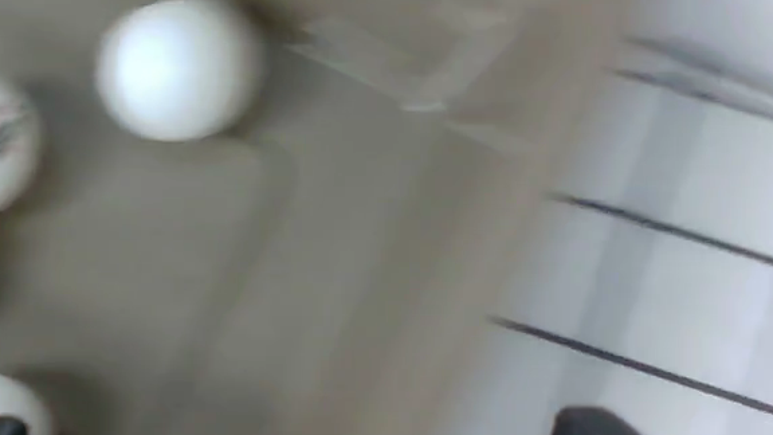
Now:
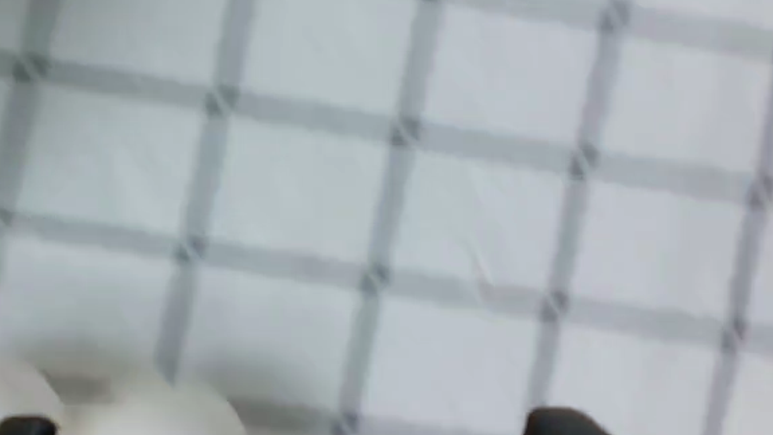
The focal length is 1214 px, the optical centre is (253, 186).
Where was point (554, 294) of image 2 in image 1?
out of view
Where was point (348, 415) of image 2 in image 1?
out of view
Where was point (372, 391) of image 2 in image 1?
out of view
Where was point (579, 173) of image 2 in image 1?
out of view
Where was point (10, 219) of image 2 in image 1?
out of view
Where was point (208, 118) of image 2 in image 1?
out of view
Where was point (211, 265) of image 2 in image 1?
out of view
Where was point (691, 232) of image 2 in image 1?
out of view
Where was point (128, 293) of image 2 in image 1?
out of view
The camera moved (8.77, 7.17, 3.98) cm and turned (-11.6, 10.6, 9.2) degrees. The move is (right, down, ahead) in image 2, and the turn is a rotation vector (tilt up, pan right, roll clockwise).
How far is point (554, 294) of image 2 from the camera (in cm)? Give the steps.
Match in image 1: out of view, so can't triangulate
Depth by eye: about 31.0 cm
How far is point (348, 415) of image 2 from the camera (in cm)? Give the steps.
Match in image 1: out of view, so can't triangulate
Depth by eye: about 30.6 cm
